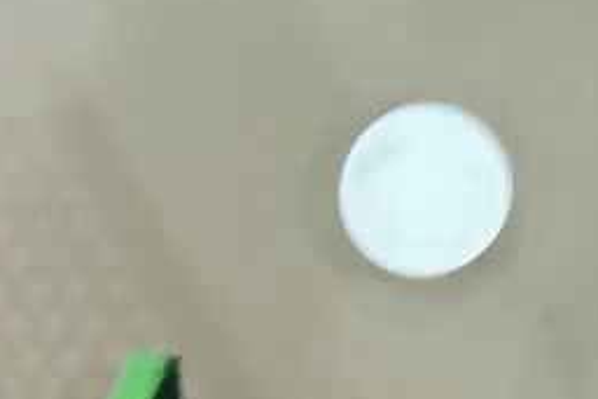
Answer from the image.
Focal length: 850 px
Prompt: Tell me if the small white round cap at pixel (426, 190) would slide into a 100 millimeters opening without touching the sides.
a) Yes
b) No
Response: a) Yes

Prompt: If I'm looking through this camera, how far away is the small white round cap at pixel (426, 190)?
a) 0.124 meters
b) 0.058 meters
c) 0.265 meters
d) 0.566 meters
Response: c) 0.265 meters

